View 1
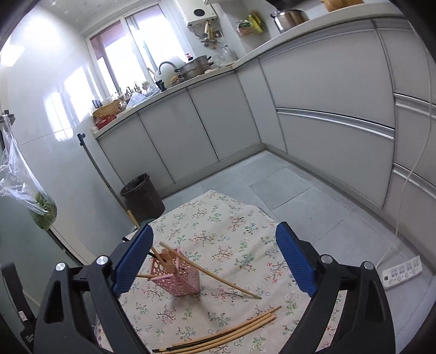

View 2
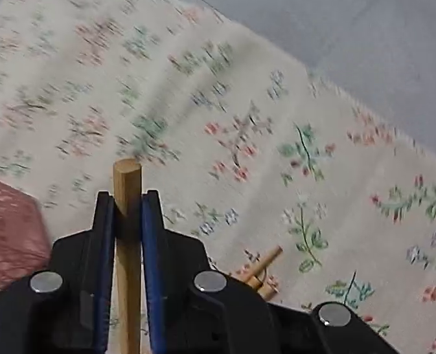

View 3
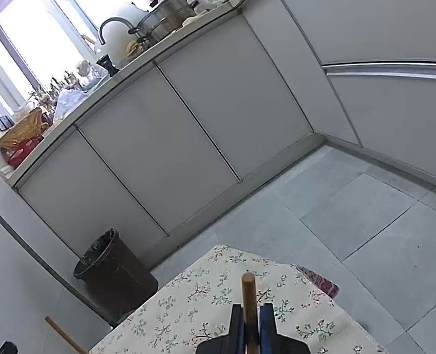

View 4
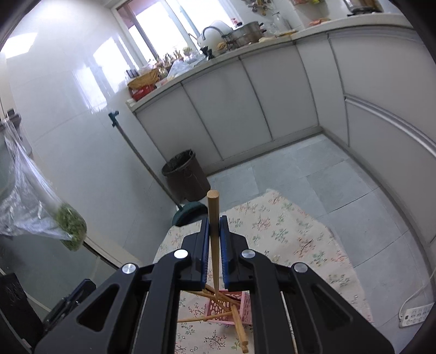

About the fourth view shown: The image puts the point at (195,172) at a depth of 1095 mm.
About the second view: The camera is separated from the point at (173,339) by 69 mm.
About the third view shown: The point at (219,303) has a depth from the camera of 522 mm.
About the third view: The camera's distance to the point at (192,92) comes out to 1275 mm.
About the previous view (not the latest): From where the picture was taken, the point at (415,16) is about 447 mm away.
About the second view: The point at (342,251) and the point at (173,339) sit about 204 mm from each other.
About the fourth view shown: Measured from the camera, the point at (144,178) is 970 mm away.
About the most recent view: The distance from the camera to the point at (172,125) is 1113 mm.
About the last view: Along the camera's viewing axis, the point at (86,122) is 620 mm out.
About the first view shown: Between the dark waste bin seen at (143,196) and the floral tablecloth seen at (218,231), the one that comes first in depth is the floral tablecloth.
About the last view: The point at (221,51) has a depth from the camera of 1054 mm.
